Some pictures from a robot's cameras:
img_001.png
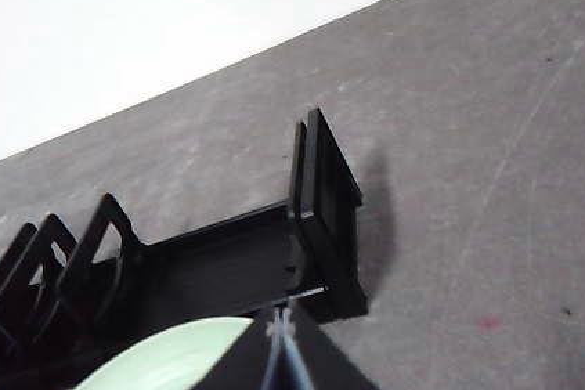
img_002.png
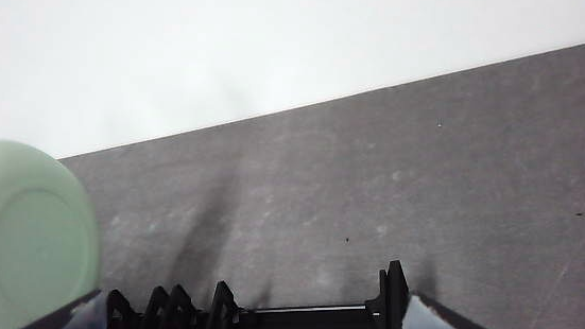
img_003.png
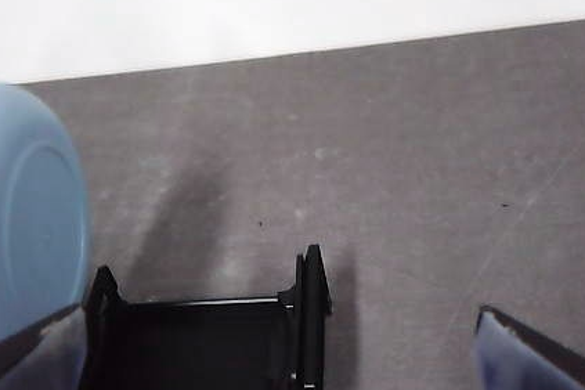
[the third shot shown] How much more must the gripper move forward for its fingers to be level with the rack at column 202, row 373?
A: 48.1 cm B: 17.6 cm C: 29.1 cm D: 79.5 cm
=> C
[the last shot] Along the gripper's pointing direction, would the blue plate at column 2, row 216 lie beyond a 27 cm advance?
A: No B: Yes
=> A
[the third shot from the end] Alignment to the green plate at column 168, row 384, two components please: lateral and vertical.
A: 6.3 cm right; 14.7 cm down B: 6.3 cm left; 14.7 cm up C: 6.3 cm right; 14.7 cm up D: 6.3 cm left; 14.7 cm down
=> D
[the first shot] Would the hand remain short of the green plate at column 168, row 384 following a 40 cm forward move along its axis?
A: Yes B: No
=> B
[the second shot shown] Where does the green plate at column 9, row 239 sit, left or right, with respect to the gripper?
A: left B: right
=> A
